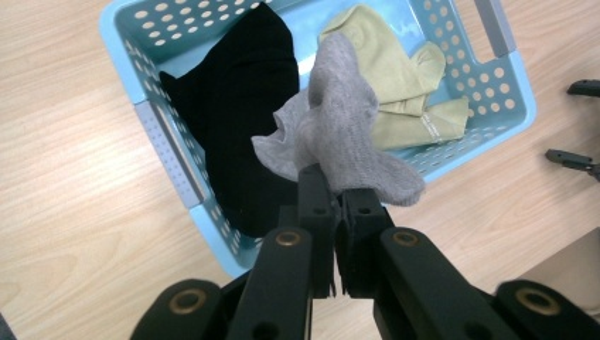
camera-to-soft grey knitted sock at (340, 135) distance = 96 mm
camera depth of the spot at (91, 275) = 276 mm
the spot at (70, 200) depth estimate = 270 mm
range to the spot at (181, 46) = 280 mm
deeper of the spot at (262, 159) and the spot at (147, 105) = The spot at (262, 159)
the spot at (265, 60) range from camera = 279 mm
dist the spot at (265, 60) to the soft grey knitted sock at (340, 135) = 208 mm
